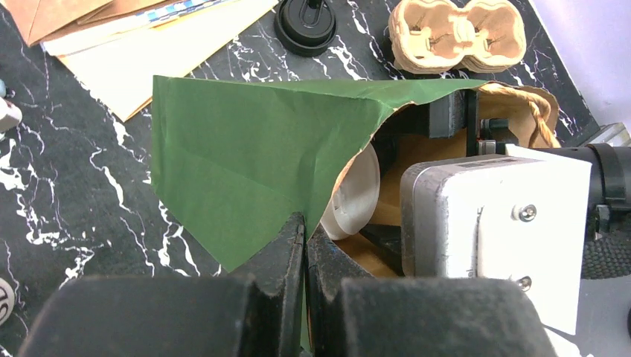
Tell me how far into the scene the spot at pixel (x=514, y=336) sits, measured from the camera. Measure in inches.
1
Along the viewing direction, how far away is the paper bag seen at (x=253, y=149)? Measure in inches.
6
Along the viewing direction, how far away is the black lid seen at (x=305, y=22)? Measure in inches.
17
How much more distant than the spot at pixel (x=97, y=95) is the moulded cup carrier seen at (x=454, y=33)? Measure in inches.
3
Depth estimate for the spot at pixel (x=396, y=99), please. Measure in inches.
4
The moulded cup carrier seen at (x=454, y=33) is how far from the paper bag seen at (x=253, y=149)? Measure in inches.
17
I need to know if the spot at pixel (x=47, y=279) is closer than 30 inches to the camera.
yes
